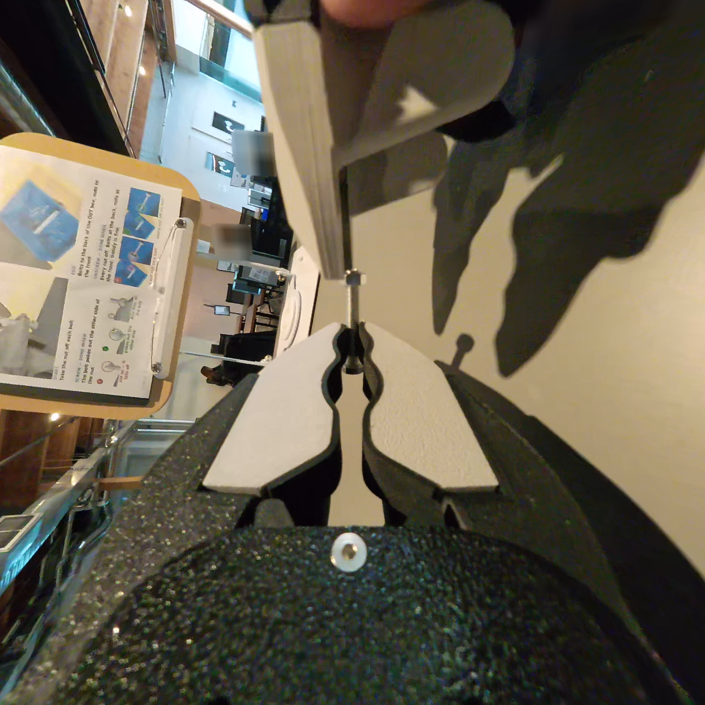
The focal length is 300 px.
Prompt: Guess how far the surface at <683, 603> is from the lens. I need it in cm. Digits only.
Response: 7.2

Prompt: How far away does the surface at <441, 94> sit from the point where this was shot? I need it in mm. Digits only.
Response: 70

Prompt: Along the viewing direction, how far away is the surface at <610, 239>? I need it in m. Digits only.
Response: 0.097

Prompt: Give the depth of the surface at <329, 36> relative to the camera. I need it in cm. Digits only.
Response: 6.5

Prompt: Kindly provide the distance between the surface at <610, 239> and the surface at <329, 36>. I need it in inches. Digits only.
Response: 4.0

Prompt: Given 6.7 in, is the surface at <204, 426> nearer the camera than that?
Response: Yep.

